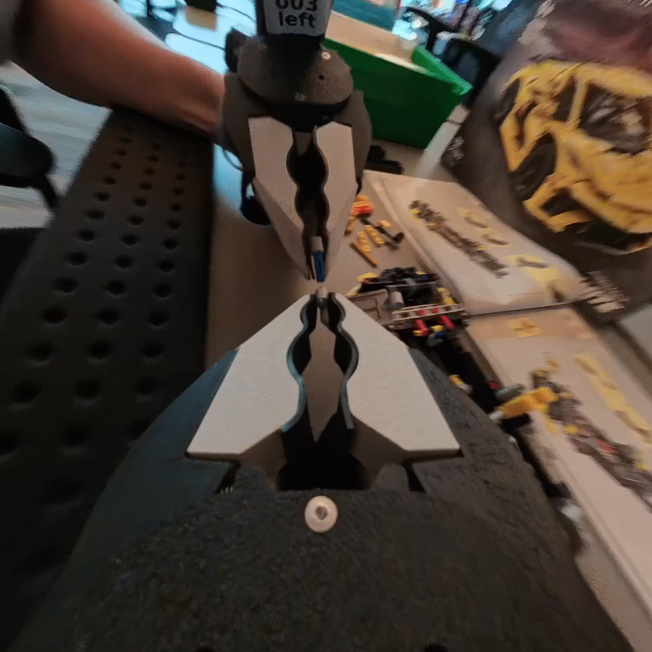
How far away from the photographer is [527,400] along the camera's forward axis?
0.16m

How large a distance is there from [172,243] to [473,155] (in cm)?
49.5

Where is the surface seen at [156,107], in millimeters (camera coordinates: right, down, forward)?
(-169, -217, 272)

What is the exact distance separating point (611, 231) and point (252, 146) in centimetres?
41.5

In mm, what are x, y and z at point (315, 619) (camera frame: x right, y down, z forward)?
(-1, 41, 39)

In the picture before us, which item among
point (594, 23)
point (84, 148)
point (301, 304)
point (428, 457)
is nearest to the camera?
point (428, 457)

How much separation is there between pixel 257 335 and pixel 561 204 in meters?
0.46

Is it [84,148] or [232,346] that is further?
[84,148]

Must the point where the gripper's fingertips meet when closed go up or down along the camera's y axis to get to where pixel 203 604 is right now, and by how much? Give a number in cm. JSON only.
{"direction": "down", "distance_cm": 5.6}

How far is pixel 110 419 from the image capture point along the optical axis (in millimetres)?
128

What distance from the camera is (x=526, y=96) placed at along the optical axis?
381mm

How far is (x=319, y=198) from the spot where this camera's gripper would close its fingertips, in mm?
60

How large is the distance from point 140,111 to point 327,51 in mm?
216

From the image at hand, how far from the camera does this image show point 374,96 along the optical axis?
421 millimetres

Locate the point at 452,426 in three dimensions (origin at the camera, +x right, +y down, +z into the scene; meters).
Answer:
(0.032, 0.025, 0.069)

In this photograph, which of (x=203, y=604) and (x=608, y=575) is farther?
(x=608, y=575)

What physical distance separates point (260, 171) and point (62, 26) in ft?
0.90

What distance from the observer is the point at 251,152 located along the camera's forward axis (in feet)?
0.51

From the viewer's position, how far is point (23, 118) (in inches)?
48.77

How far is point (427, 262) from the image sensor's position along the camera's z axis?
1.021 feet

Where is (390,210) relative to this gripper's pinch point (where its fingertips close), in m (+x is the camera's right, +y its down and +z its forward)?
(0.085, -0.137, 0.208)

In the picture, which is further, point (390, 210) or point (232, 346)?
point (390, 210)

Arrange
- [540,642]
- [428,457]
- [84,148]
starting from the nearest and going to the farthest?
[540,642], [428,457], [84,148]

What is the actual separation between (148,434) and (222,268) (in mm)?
179

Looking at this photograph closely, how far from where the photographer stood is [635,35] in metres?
0.29

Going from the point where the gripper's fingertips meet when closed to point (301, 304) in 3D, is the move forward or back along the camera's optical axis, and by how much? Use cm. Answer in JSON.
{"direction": "back", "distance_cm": 3.1}

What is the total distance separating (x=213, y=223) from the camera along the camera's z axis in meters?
0.25
